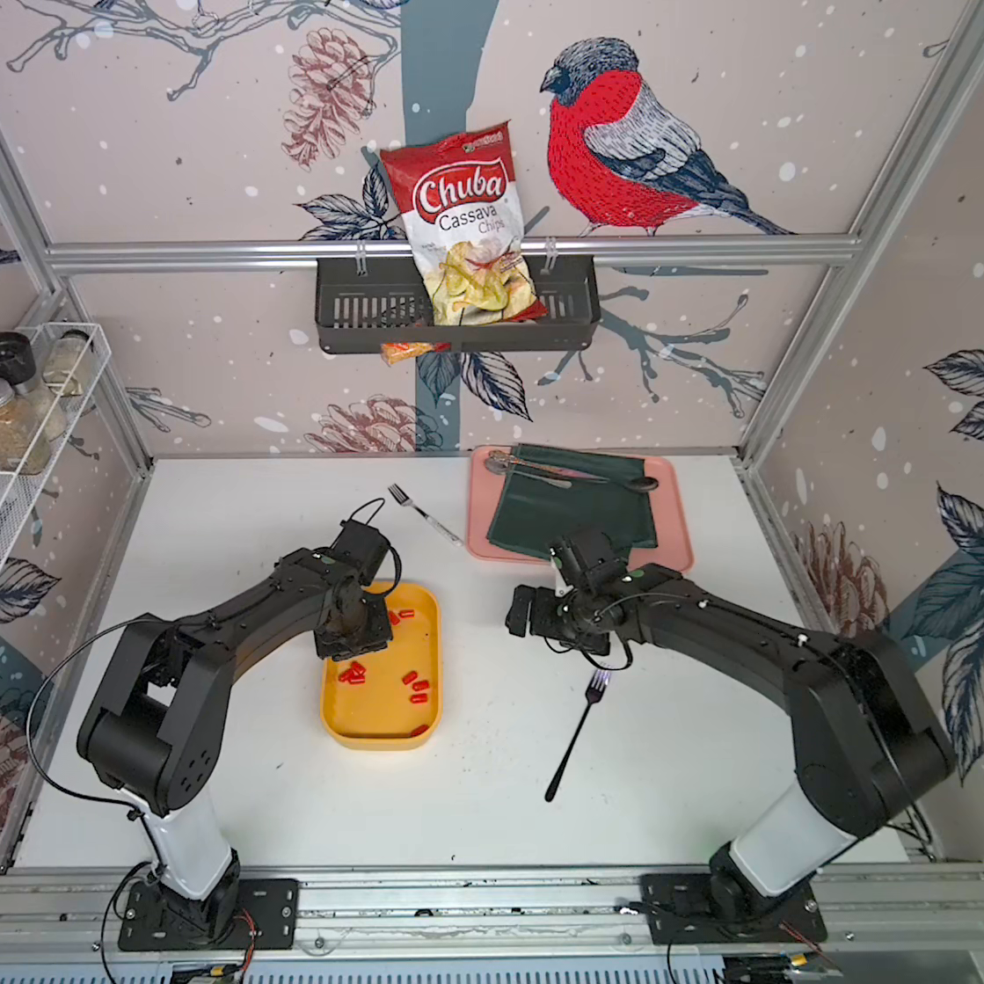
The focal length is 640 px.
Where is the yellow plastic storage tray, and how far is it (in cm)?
(389, 698), 91.7 cm
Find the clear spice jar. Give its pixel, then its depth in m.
(69, 355), 0.877 m
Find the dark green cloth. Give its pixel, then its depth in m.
(532, 513), 1.149 m
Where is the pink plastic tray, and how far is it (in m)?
(671, 553), 1.079 m
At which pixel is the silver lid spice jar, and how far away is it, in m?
(3, 419), 0.722 m
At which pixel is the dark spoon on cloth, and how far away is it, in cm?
(503, 461), 120.6 cm
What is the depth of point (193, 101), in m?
0.817
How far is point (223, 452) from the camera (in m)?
1.251
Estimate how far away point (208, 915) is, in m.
0.657
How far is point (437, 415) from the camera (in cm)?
123.0
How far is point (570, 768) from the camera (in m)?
0.857
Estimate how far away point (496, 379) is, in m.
1.178
